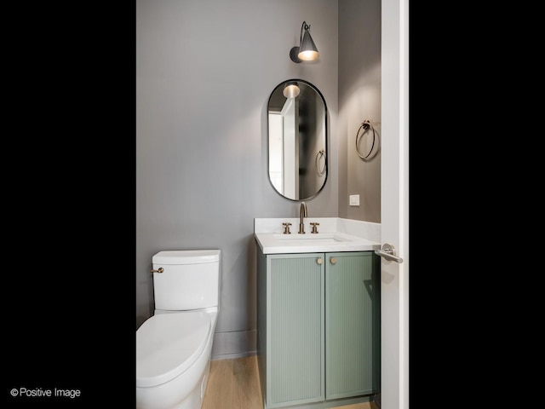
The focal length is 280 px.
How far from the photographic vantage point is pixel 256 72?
69.7 inches

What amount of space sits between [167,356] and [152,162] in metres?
1.10

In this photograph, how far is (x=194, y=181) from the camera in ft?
5.62

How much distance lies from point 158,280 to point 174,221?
361 millimetres

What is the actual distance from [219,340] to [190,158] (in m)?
1.14

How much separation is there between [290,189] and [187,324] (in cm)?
98

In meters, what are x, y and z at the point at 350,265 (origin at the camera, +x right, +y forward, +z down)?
(0.36, 1.28, 0.28)

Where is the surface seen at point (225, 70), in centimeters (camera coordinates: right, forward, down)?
(-30, 174, -84)

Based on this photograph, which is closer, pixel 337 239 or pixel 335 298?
pixel 335 298

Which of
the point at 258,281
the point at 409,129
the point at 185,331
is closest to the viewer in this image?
the point at 409,129

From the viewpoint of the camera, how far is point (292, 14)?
181cm

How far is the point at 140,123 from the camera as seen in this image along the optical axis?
1.65 m

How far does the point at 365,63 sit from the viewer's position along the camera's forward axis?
1.50 m

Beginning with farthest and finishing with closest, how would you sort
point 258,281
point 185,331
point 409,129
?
point 258,281 → point 185,331 → point 409,129

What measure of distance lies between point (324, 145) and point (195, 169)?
85 cm

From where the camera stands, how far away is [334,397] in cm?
126

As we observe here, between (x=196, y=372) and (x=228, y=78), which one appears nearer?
(x=196, y=372)

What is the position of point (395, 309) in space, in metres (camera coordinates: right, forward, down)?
(0.45, 1.01, 0.38)

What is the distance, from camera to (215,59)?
5.69ft

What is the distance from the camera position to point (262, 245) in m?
1.25

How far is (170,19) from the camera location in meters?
1.69

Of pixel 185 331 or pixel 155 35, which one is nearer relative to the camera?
pixel 185 331

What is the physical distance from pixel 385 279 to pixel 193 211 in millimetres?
1146
